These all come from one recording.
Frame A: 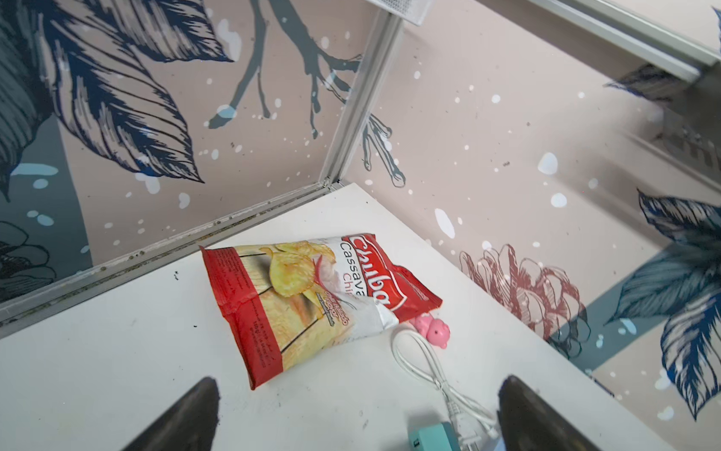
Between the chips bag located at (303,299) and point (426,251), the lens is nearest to the chips bag located at (303,299).
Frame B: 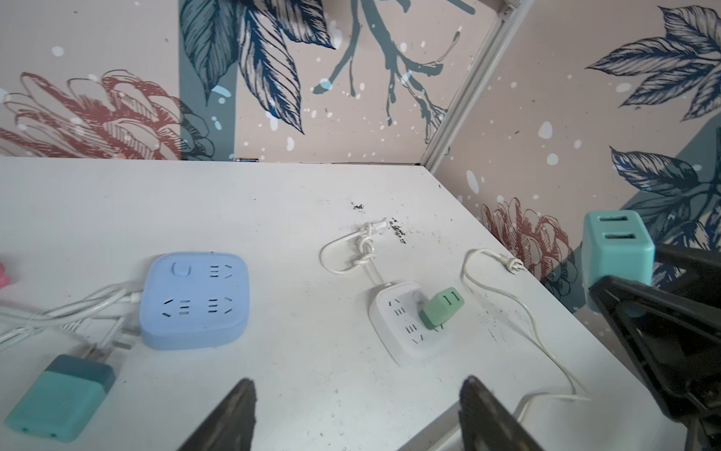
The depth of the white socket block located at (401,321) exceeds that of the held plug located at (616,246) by 22 centimeters.
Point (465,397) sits 9 centimeters from the camera.
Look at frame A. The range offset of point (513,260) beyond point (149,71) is 28 centimeters.
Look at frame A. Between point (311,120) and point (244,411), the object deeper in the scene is point (311,120).
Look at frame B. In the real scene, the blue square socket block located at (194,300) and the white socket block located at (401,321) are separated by 24 centimeters, point to point.
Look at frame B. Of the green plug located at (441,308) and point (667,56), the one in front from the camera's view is the green plug located at (441,308).
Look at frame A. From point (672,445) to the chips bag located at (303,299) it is 70 centimeters.
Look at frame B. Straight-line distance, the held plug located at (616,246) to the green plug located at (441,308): 22 centimeters.
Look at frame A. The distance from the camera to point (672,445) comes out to 52 centimeters.
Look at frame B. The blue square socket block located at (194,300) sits 29 centimeters from the camera.
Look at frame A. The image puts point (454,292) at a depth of 53 centimeters.
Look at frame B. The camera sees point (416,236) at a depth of 58 centimeters.
